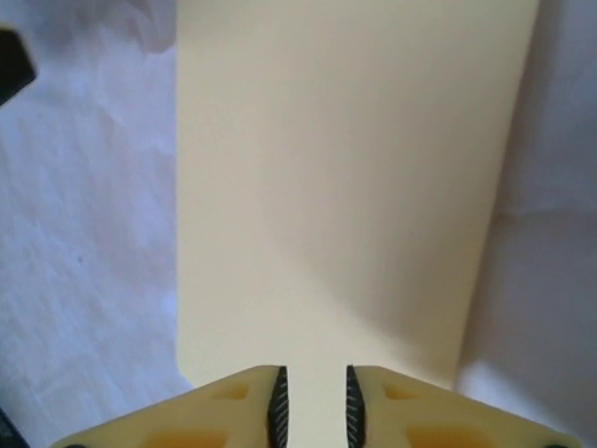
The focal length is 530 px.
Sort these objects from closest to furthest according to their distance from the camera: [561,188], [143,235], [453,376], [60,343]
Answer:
[561,188] < [453,376] < [143,235] < [60,343]

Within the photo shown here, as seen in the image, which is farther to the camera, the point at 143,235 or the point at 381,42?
the point at 143,235

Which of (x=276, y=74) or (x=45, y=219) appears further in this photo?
(x=45, y=219)

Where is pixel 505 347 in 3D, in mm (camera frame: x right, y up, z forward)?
(38, -22, 95)

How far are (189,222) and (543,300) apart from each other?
0.104m

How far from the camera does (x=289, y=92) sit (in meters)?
0.117

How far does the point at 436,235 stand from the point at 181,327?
0.107m

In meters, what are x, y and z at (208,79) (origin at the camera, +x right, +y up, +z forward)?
(-0.024, 0.038, 0.136)

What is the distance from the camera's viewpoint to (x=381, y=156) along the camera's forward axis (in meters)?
0.103

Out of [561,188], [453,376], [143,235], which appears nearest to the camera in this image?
[561,188]

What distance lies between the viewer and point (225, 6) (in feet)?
0.408

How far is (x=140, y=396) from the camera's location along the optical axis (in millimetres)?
216

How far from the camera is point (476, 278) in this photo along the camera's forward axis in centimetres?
9.5

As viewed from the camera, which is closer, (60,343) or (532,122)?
(532,122)

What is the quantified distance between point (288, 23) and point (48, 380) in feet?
0.889

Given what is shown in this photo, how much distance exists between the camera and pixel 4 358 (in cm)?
36.6

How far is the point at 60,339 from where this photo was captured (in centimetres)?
27.2

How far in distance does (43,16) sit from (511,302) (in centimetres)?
19.5

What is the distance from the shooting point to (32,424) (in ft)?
1.164

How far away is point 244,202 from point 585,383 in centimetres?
8.7

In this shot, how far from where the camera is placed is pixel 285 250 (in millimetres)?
131

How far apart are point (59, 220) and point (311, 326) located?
15.2cm

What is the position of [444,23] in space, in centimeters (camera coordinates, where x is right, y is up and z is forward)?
(2.5, 3.4, 8.7)
